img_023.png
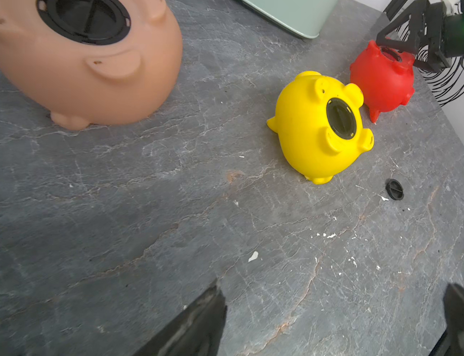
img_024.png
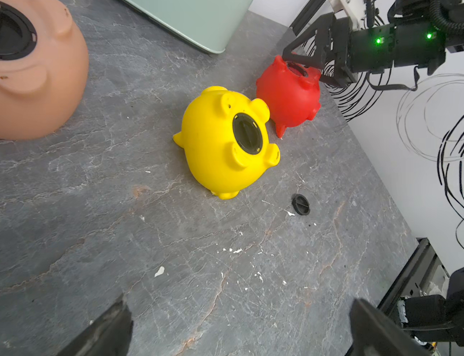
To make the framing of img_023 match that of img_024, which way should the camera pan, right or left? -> Right
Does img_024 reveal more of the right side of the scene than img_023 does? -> Yes
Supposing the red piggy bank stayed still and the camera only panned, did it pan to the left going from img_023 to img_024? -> No
